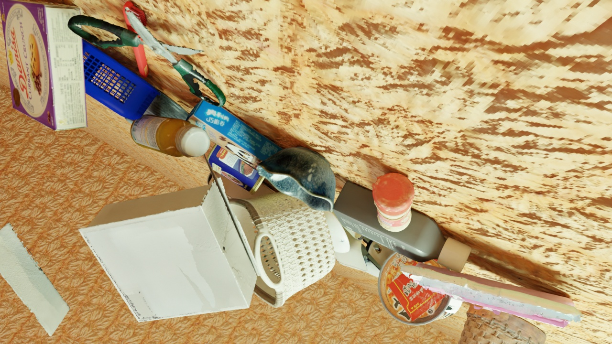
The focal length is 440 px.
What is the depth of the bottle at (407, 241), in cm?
57.5
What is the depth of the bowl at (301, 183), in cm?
55.3
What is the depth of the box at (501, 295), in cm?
56.5
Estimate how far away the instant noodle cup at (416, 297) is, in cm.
73.6
